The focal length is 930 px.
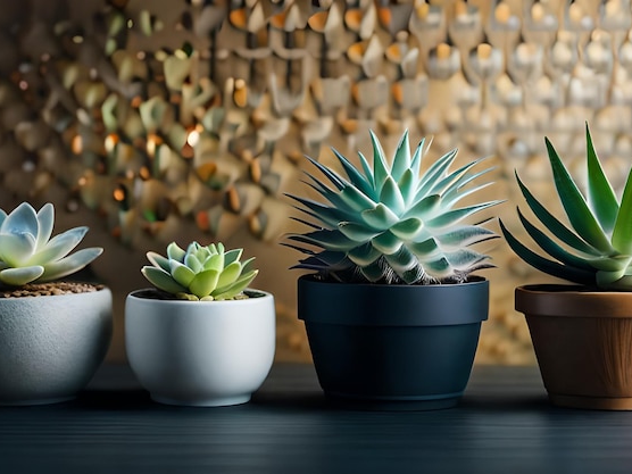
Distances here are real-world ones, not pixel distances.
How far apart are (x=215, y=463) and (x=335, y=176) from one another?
0.30m

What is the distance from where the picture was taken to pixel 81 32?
1.00 metres

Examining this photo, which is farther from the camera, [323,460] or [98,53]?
[98,53]

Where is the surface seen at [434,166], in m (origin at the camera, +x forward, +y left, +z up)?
(0.82, -0.10, 0.06)

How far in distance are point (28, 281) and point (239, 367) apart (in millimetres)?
200

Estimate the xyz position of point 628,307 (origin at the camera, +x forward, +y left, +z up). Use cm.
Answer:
(76, -25, -6)

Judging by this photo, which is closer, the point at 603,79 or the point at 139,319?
the point at 139,319

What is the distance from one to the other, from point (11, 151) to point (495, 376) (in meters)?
0.57

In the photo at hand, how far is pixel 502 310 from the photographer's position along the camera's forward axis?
3.26 ft

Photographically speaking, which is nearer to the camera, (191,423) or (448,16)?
(191,423)

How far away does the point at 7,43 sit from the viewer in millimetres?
1003

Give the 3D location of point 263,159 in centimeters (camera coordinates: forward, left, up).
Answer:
(100, 6, 8)

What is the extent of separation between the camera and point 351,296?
0.77 m

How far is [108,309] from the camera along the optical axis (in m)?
0.84

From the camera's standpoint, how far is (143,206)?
1003 millimetres

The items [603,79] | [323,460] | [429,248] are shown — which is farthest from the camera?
[603,79]

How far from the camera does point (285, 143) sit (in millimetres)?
1000

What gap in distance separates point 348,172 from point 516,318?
11.9 inches

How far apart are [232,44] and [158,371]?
38 centimetres

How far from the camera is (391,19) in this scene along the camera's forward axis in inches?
39.1

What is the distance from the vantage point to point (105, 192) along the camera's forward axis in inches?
39.5

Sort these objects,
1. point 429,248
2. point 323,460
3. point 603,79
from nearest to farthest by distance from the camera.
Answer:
point 323,460 → point 429,248 → point 603,79

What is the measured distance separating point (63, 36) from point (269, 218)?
0.98 feet
